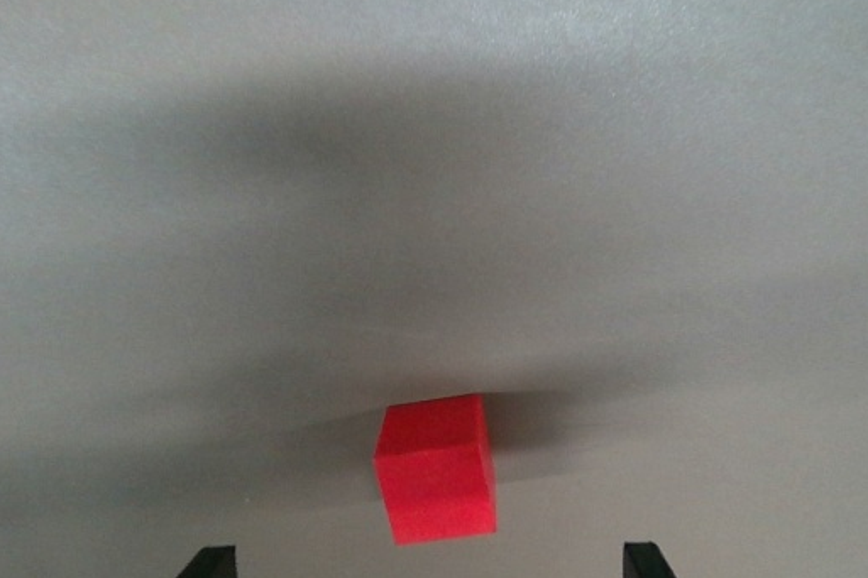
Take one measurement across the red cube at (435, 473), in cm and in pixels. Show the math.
Real span ≈ 4.8 cm
Edge pixels: (424, 400), (445, 539)
Span in pixels = √((445 - 424)² + (539 - 400)²) = 141 px
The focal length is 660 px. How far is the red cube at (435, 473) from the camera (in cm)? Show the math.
Depth = focal length × real span / span in pixels = 660 × 4.8 / 141 = 22.5 cm
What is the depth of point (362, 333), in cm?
23.1
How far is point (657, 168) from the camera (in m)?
0.210
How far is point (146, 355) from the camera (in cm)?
23.3
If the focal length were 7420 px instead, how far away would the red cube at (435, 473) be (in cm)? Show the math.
Depth = focal length × real span / span in pixels = 7420 × 4.8 / 141 = 252.6 cm
